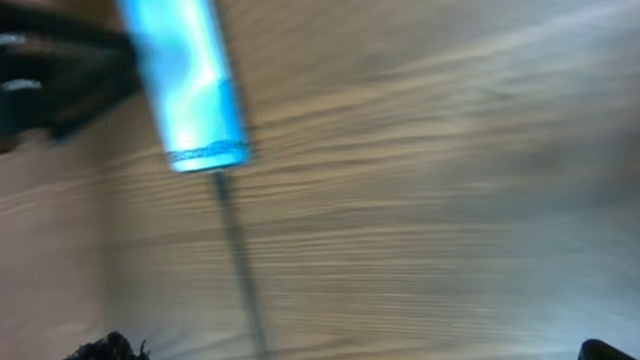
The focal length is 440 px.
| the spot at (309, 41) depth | 258 mm. |
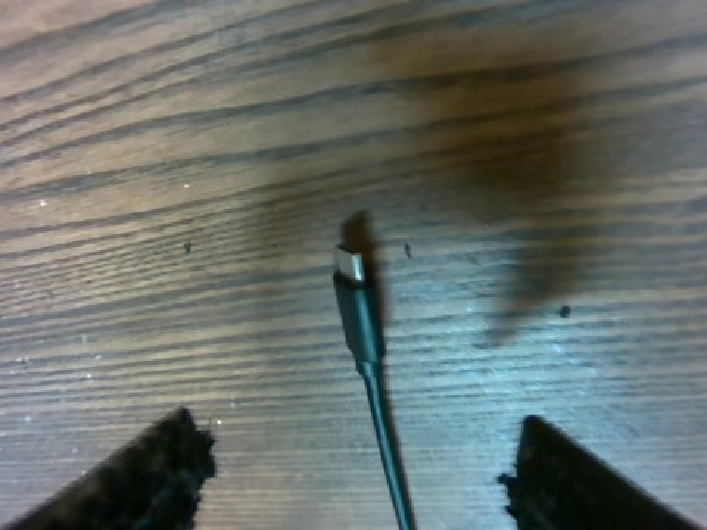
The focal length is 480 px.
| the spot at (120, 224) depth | 121 mm. |
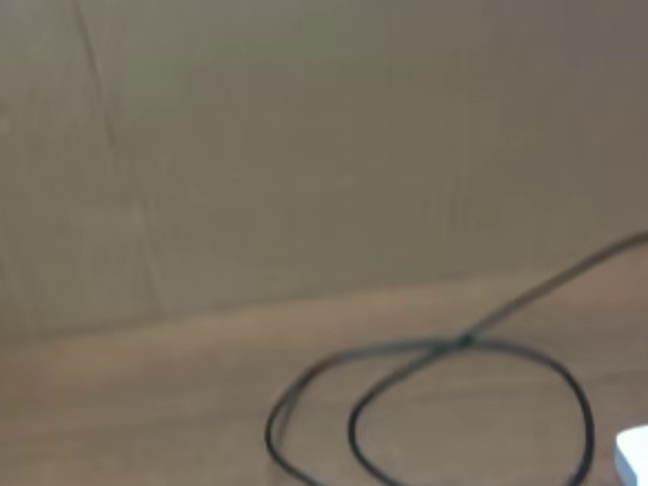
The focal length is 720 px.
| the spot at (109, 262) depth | 677 mm. |
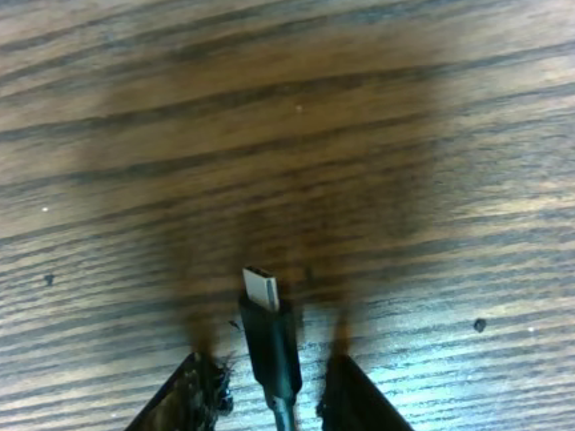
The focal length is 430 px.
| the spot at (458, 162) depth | 78 mm. |
